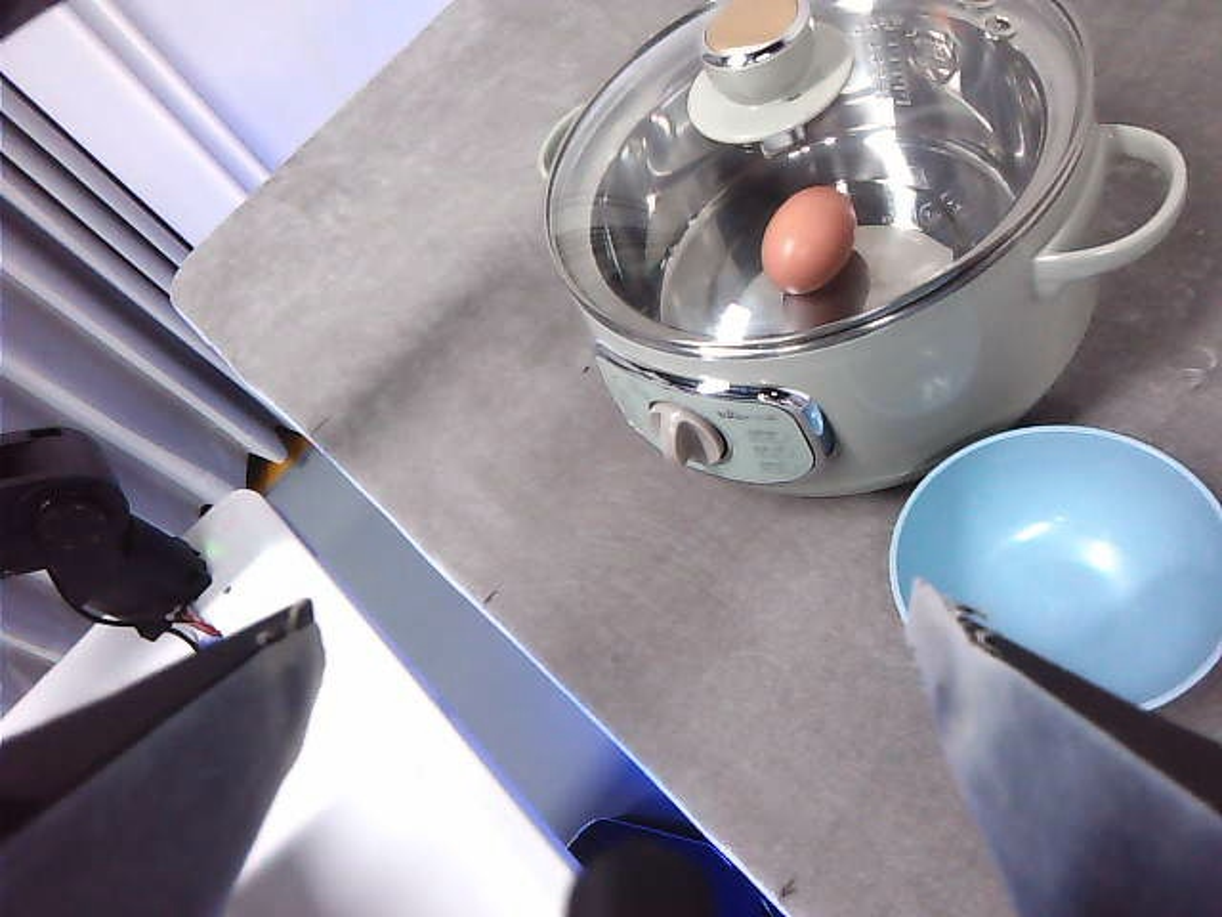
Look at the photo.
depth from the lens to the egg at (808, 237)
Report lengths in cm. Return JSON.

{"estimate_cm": 41.9}

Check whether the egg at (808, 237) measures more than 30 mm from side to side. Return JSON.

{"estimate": true}

